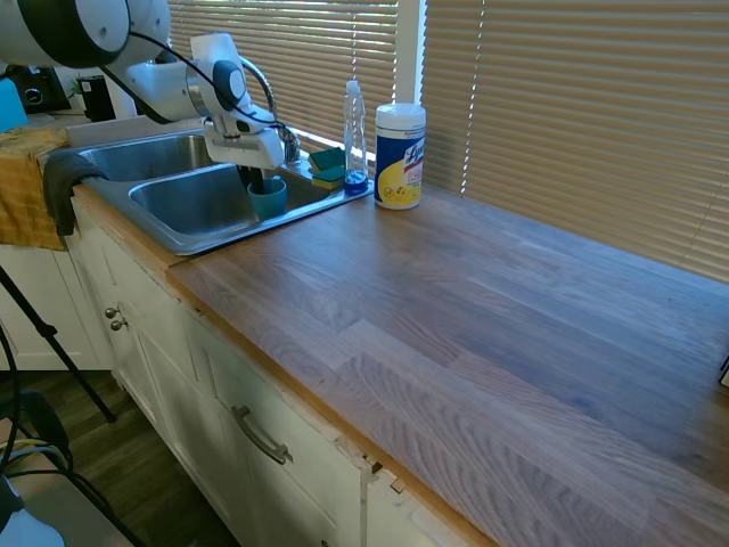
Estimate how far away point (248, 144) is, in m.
0.92
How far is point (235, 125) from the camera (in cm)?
87.7
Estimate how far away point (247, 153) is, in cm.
92.8
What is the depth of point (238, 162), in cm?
96.1
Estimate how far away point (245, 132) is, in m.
0.88
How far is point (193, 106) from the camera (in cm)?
77.8
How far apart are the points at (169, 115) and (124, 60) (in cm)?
19.3
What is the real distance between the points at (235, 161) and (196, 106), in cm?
19.3
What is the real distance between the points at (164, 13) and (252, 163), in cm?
38.8
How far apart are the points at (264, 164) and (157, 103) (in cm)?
22.2
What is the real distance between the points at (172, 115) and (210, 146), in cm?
19.0
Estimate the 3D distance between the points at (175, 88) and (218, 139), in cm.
20.2
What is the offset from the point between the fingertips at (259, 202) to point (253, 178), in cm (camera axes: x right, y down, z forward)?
0.0, -4.3, -5.5
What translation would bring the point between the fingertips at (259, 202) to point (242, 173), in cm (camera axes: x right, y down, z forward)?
-2.8, -5.6, -4.1
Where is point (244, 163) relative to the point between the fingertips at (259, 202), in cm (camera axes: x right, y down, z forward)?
-1.4, -7.0, -7.6
